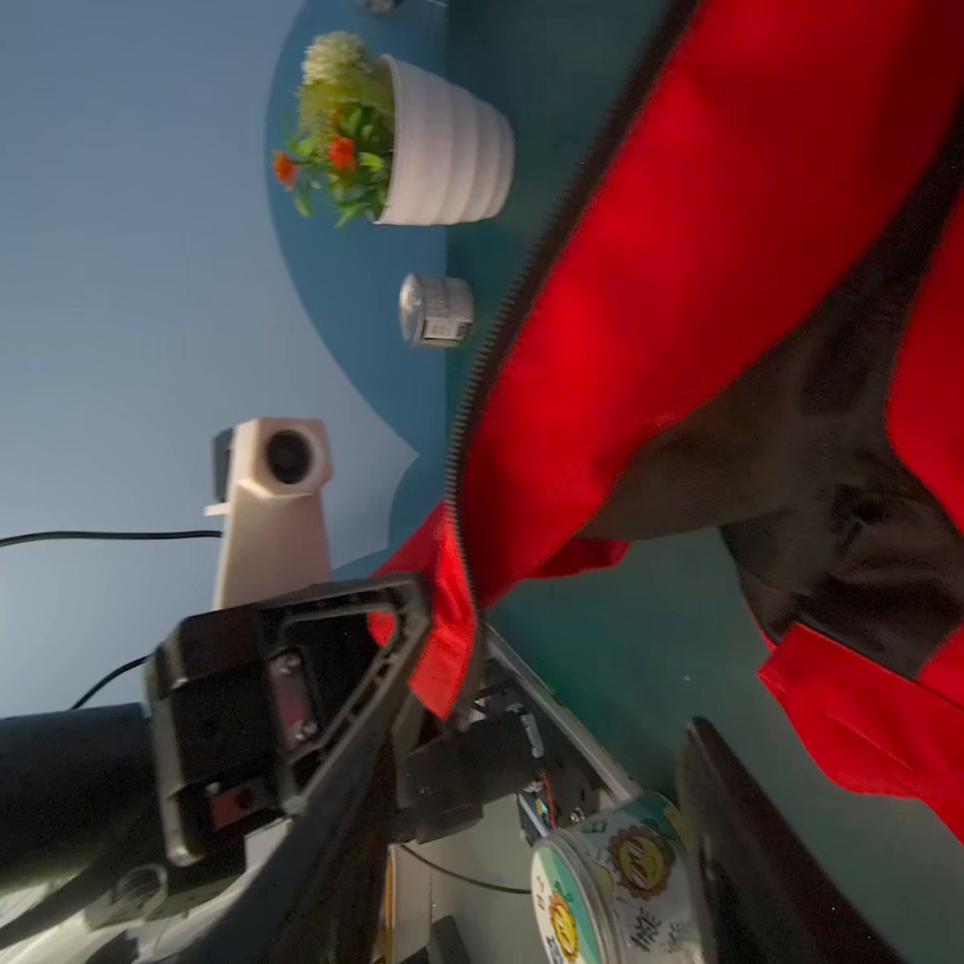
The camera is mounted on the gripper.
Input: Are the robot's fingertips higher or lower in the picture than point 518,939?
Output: higher
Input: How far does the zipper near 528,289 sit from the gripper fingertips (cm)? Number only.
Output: 8.3
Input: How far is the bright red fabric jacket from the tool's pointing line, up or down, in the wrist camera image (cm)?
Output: 4.4 up
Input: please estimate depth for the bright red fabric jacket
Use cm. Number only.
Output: 12.8
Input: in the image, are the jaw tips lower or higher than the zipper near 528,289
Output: lower
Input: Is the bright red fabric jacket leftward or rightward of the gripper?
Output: right
